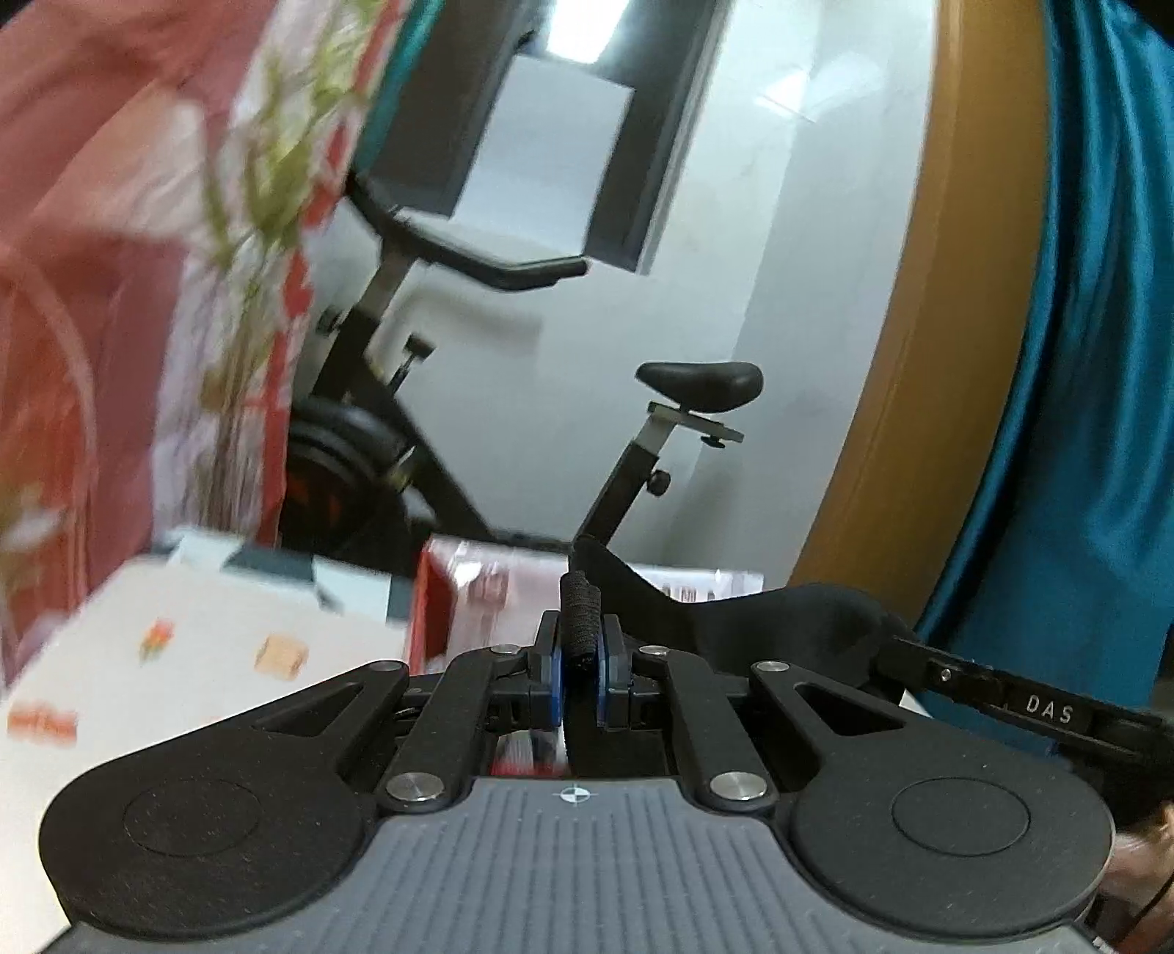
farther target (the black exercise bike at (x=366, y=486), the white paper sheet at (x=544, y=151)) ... The white paper sheet
